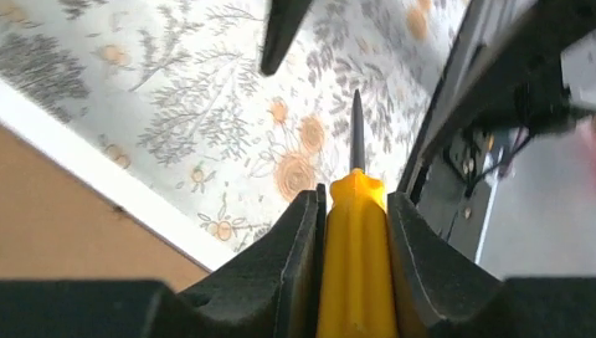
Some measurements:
Comparing the spot at pixel <283, 172> and the spot at pixel <478, 4>, the more distant object is the spot at pixel <478, 4>.
The distance between the lens and the spot at pixel <145, 20> is 35.3 cm.
Measured from the camera, the spot at pixel <574, 37> is 17.1 cm away.
